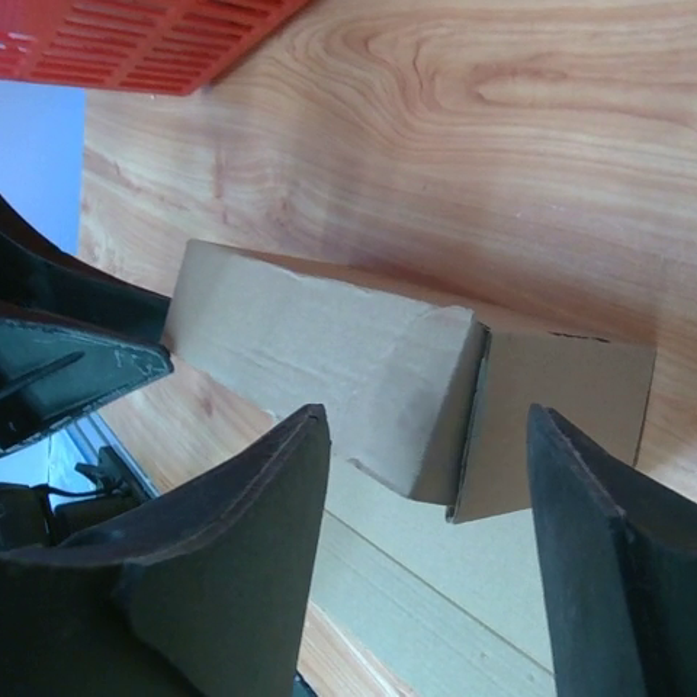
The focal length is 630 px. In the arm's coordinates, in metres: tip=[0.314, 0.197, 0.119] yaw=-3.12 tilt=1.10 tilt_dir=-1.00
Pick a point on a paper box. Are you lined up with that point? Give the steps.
Paper box: pixel (426, 366)
Spot straight below the gripper: (424, 417)
Offset right in the image ≈ -0.004 m
Offset up in the image ≈ 0.012 m
Image right, in the arm's axes = (cos(yaw), sin(yaw)) = (cos(-3.12), sin(-3.12)) = (-1.000, -0.022)
Image up, in the arm's axes = (-sin(yaw), cos(yaw)) = (0.022, -1.000)
Move = offset right × image right + offset up × image up = -0.004 × (-1.000, -0.022) + 0.012 × (0.022, -1.000) = (0.004, -0.012) m
Goal = tip + move = (0.314, 0.197) + (0.004, -0.012) = (0.318, 0.185) m
Distance to move = √(0.004² + (-0.012)²) = 0.013 m
Lined up (within 0.02 m)? 0.013 < 0.02, so yes
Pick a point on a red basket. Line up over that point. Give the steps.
Red basket: pixel (109, 44)
Spot straight below the gripper: (424, 417)
Offset right in the image ≈ -0.266 m
Offset up in the image ≈ 0.186 m
Image right, in the arm's axes = (cos(yaw), sin(yaw)) = (cos(-3.12), sin(-3.12)) = (-1.000, -0.022)
Image up, in the arm's axes = (-sin(yaw), cos(yaw)) = (0.022, -1.000)
Move = offset right × image right + offset up × image up = -0.266 × (-1.000, -0.022) + 0.186 × (0.022, -1.000) = (0.270, -0.180) m
Goal = tip + move = (0.314, 0.197) + (0.270, -0.180) = (0.584, 0.017) m
Distance to move = √(0.270² + (-0.180)²) = 0.324 m
Already lined up (within 0.02 m)? 0.324 ≥ 0.02, so no
